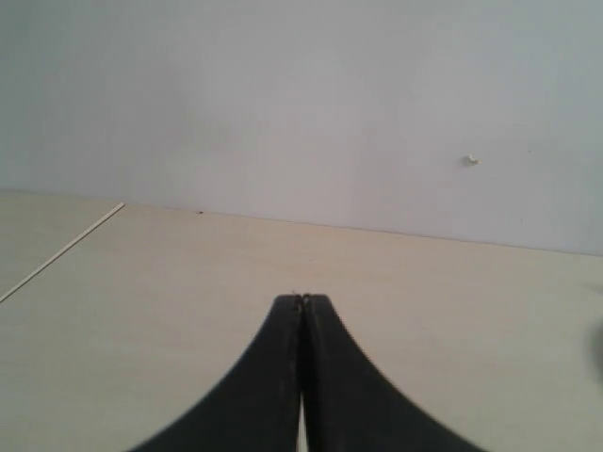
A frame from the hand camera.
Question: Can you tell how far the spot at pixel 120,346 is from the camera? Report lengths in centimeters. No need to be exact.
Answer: 40 cm.

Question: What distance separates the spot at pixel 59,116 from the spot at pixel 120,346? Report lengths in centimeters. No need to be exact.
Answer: 36 cm.

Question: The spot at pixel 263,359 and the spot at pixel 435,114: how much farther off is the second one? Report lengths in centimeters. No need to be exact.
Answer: 46 cm.

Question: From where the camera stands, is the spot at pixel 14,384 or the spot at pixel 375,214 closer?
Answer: The spot at pixel 14,384.

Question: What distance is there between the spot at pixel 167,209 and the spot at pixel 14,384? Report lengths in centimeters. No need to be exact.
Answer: 34 cm.

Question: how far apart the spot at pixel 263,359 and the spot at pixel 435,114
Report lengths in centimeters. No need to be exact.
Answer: 51 cm.

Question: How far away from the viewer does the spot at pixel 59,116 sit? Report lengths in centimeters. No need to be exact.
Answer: 62 cm.

